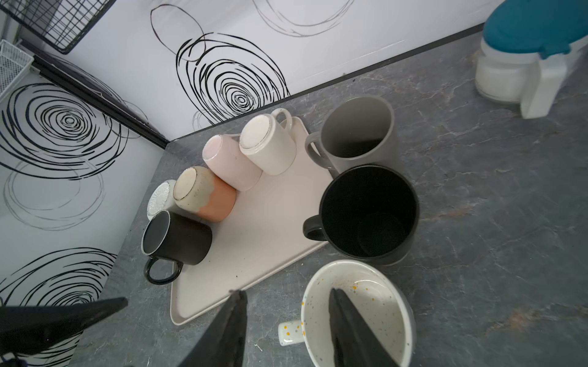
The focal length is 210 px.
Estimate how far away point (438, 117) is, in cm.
29.4
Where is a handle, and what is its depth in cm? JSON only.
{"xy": [158, 282], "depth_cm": 38.3}
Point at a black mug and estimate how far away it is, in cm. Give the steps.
Position in the image: (176, 240)
Endpoints: (142, 240), (199, 262)
Apparent size = √((199 − 142)² + (262 − 240)²) = 61 px
Actual size ≈ 11.0 cm
Depth = focal length × actual size ÷ apparent size = 210 × 11.0 ÷ 61 = 37.9 cm
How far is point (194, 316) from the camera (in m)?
0.365
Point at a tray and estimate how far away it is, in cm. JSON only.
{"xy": [260, 241], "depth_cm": 36.4}
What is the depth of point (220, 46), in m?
0.468
